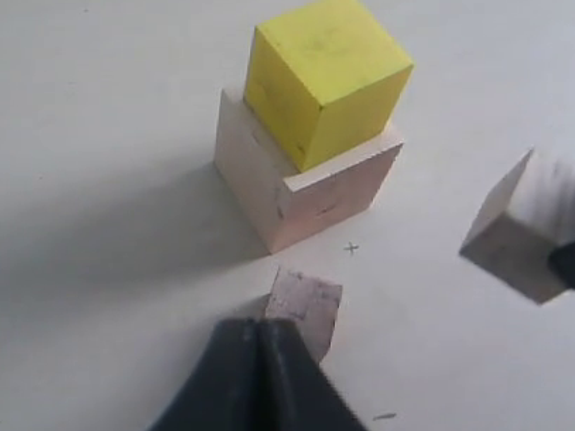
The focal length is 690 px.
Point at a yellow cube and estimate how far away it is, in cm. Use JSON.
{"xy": [329, 75], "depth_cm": 34.2}
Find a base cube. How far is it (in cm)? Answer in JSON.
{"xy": [288, 204], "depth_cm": 38.9}
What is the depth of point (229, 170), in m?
0.452
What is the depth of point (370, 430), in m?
0.395
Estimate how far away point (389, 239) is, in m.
0.460
